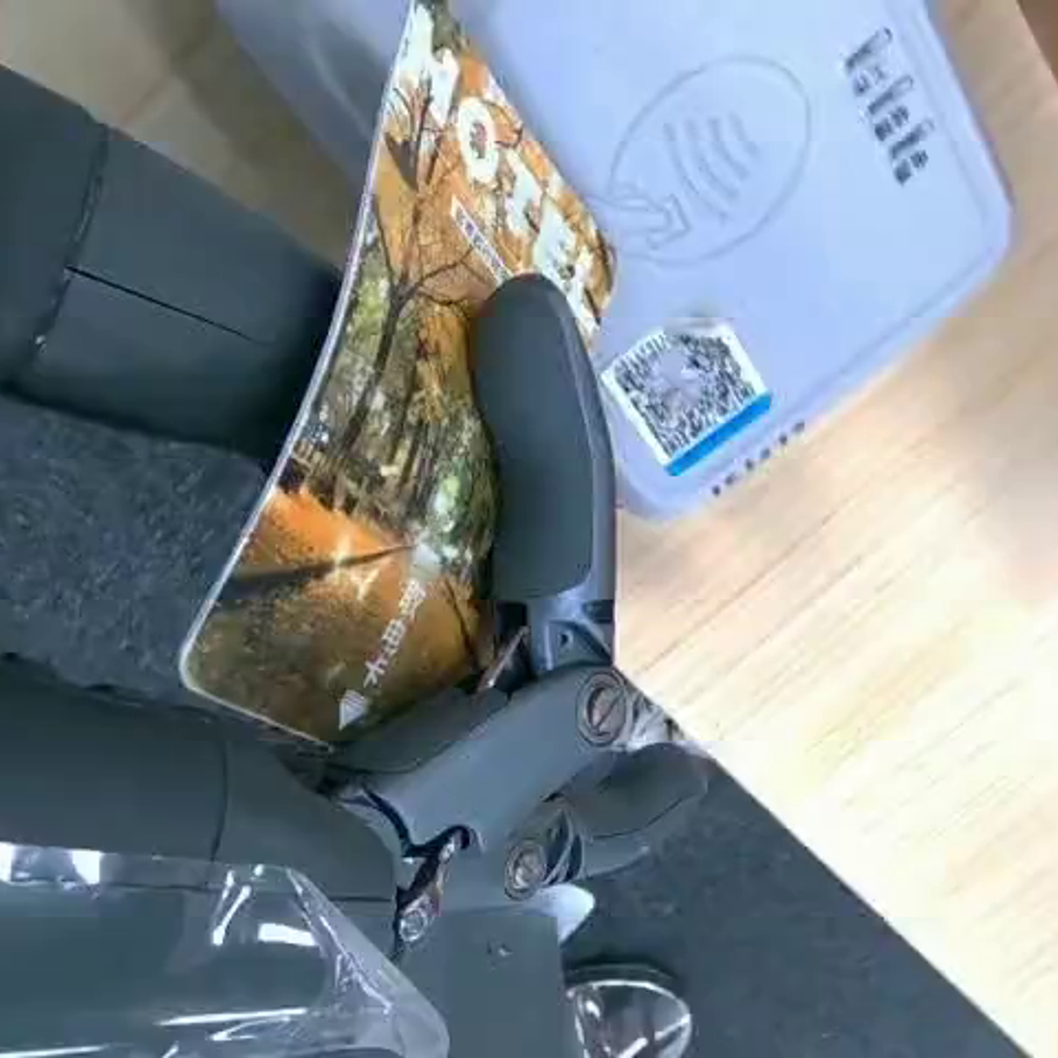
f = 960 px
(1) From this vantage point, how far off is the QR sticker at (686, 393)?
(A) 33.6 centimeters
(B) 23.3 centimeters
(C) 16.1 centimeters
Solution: (C) 16.1 centimeters
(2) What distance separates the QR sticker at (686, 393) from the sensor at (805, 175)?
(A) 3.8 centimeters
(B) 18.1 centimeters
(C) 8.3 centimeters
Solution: (A) 3.8 centimeters
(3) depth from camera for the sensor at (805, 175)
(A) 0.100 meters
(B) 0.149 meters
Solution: (B) 0.149 meters
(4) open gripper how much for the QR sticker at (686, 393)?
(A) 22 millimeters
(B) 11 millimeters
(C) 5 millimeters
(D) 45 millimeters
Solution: (A) 22 millimeters
